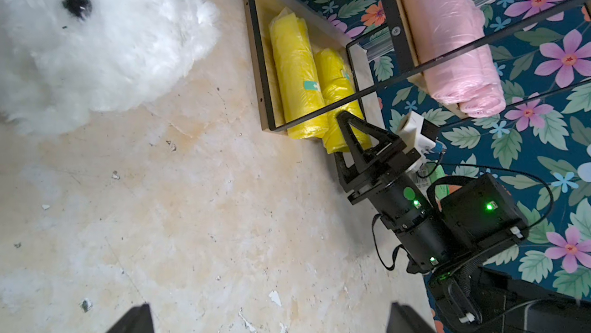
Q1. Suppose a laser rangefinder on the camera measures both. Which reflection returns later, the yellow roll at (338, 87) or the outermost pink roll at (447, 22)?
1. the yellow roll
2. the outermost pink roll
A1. 1

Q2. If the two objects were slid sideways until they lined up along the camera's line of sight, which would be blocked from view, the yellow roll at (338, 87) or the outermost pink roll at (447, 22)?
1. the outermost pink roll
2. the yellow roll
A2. 2

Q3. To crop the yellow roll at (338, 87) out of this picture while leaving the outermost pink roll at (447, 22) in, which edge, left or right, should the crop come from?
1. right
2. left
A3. 2

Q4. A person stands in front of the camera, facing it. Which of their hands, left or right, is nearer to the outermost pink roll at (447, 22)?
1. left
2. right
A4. 1

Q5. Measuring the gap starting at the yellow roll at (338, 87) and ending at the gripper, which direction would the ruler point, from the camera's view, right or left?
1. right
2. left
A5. 2

